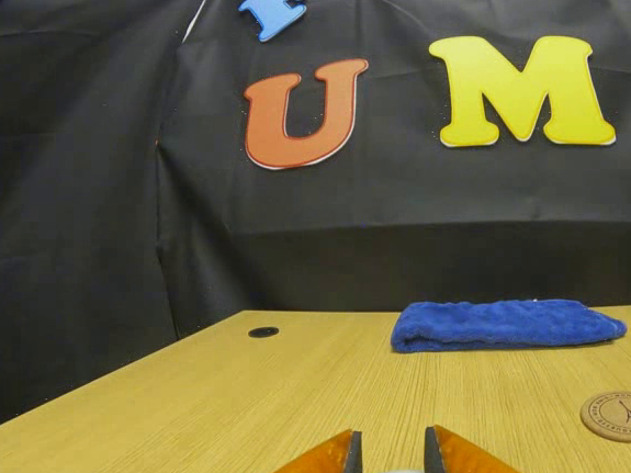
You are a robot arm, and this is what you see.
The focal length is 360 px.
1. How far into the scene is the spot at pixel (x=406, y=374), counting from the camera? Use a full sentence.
The spot at pixel (x=406, y=374) has a depth from the camera of 34.6 centimeters.
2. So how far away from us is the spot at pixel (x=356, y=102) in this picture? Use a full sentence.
The depth of the spot at pixel (x=356, y=102) is 66.1 centimeters.
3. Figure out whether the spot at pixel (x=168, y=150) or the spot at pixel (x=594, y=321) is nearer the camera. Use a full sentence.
Checking the spot at pixel (x=594, y=321) against the spot at pixel (x=168, y=150), the one with less depth is the spot at pixel (x=594, y=321).
